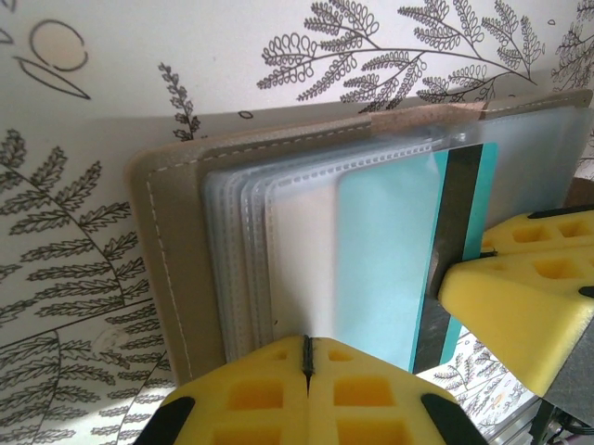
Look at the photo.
Operator: For the log: distance between the sleeve @ x=390, y=269 and the spot at x=158, y=108, in inches? Round it.
Robot: 3 inches
Operator: Am I right that the spot at x=158, y=108 is closer to the camera than the sleeve @ x=390, y=269, or not?
Robot: Yes
Operator: How far apart, point to point, are the spot at x=374, y=355 and the spot at x=559, y=399, in inches? Round it.
Robot: 2 inches
Operator: Find the distance between the spot at x=249, y=222 and the camera. Answer in inches. Round it.
Robot: 3 inches
Operator: Is the spot at x=419, y=162 nearer to the point the photo was taken from than the spot at x=374, y=355?
Robot: Yes
Operator: depth of the spot at x=263, y=19
Answer in inches. Round it.
Robot: 3 inches
Operator: How far is the spot at x=559, y=399 from where the picture was taken, in inches? Round it.
Robot: 4 inches
